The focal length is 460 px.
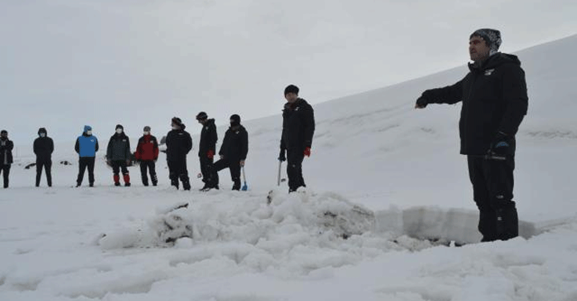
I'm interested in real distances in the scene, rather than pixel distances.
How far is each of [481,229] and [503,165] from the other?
24.1 inches

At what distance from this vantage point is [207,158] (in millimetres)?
10703

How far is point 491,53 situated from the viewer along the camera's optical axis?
13.0 feet

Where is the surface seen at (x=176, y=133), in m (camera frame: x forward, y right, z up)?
(11.17, -2.70, 0.41)

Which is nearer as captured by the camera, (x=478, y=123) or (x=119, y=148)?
(x=478, y=123)

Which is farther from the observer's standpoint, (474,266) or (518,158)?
(518,158)

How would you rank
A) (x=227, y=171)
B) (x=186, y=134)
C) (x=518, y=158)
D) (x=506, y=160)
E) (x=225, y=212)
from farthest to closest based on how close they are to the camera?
(x=227, y=171) > (x=186, y=134) > (x=518, y=158) > (x=225, y=212) > (x=506, y=160)

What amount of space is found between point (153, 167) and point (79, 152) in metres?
1.94

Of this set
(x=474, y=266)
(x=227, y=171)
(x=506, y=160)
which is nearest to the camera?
(x=474, y=266)

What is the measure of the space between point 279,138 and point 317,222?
17187mm

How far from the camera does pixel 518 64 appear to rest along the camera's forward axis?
384 cm

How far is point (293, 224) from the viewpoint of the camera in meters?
4.12

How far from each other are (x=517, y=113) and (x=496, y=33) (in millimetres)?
767

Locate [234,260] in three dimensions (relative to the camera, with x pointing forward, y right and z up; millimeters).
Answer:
(3250, -377, -773)

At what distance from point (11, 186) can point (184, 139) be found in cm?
605

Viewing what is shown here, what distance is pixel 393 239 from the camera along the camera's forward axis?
4.32m

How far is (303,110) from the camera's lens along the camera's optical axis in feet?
24.0

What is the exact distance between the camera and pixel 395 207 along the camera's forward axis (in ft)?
16.0

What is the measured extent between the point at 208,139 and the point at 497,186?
768 cm

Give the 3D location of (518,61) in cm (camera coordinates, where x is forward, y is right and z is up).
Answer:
(381, 189, 73)

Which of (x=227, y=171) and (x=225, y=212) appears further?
(x=227, y=171)

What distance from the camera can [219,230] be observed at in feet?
13.3

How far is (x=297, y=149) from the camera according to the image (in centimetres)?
728
